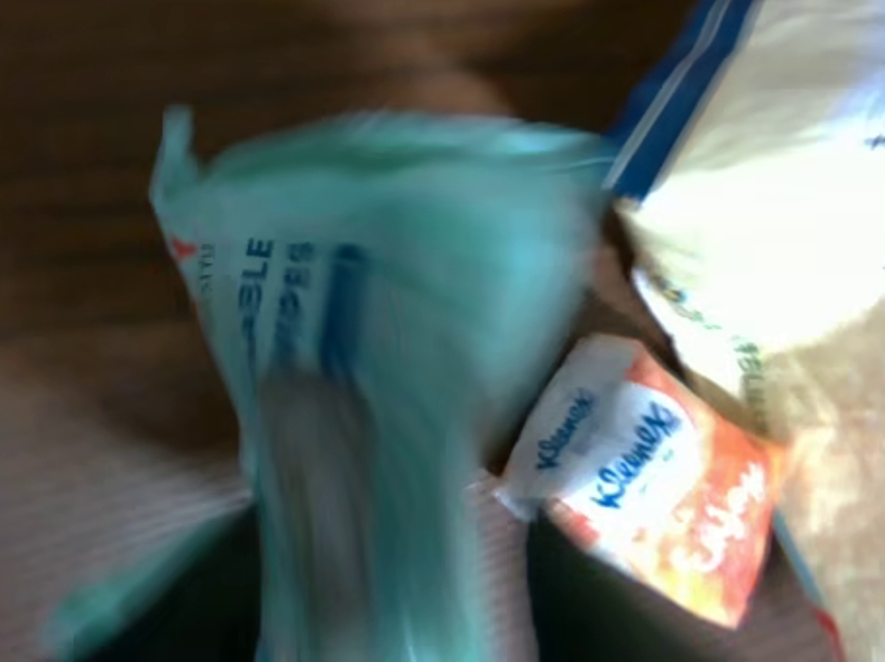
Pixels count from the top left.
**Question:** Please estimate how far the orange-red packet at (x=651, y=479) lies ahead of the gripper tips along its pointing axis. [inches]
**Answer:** 1.6in along the approach axis.

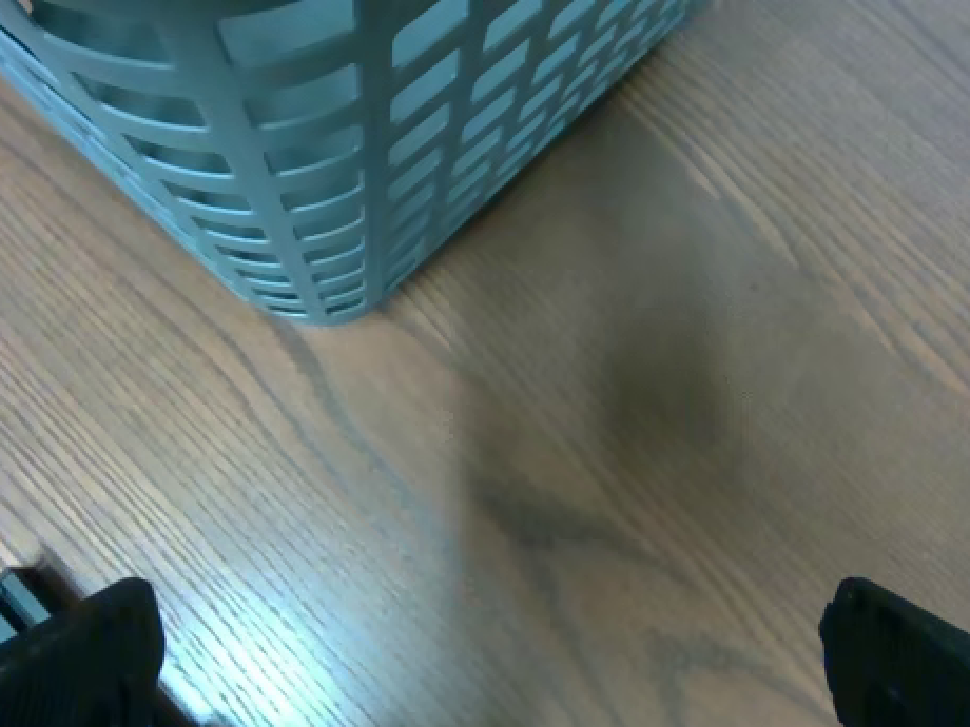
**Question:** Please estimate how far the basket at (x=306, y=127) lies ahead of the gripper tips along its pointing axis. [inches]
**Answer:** 3.8in along the approach axis.

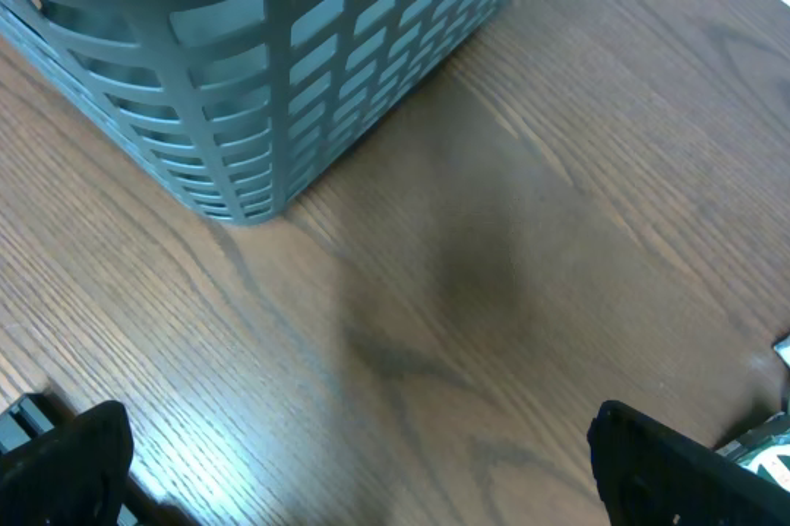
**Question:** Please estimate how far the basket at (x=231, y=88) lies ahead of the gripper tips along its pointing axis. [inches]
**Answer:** 3.8in along the approach axis.

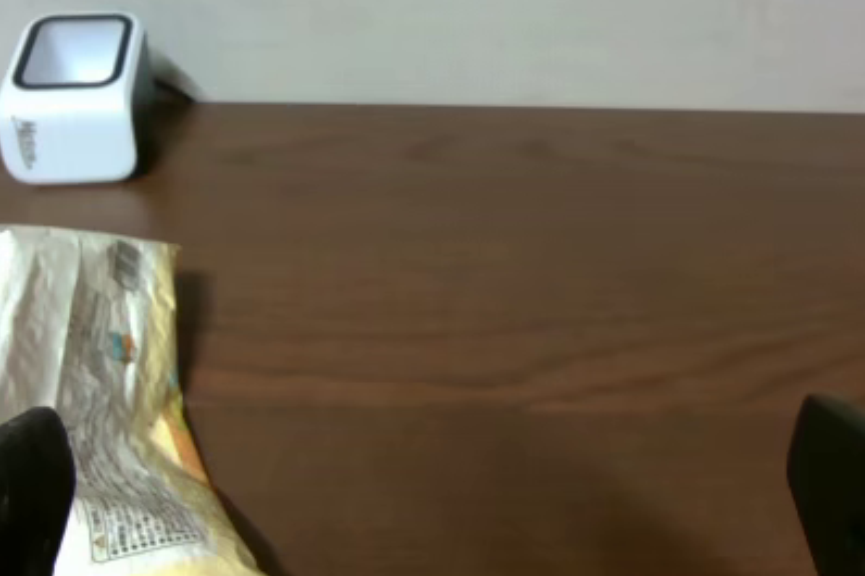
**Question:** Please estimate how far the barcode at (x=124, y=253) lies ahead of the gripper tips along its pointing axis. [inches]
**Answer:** 8.4in along the approach axis.

